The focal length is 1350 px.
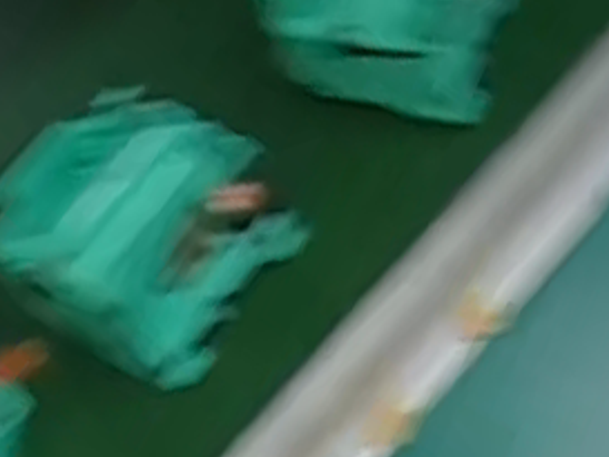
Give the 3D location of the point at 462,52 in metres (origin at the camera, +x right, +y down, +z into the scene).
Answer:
(0.059, -0.065, 0.496)

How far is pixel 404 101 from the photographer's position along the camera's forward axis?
488 mm

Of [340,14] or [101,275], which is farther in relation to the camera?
[340,14]

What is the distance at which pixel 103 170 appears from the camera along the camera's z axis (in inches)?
18.05

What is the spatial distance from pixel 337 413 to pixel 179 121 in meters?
0.113

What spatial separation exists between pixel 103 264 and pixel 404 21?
14.5cm

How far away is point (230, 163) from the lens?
1.513 ft

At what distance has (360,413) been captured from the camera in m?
0.429

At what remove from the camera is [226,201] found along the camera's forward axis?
17.56 inches

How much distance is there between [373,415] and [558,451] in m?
0.262

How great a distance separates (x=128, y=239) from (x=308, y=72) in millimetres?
107

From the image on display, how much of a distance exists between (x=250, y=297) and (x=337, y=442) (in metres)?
0.066

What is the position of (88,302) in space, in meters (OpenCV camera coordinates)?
(-0.068, 0.023, 0.423)

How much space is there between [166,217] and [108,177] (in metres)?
0.036

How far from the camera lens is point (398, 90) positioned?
0.483 meters

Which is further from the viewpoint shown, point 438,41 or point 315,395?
point 438,41

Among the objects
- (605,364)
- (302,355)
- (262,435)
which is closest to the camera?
(262,435)

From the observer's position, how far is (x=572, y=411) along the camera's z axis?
0.649m

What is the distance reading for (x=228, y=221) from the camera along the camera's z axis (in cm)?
45.1

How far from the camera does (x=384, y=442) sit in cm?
42.3

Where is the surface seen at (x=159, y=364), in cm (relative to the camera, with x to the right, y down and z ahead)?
(-4.7, 4.4, 43.8)

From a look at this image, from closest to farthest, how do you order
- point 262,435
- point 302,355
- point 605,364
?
point 262,435 < point 302,355 < point 605,364

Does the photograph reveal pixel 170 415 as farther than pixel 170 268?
Yes
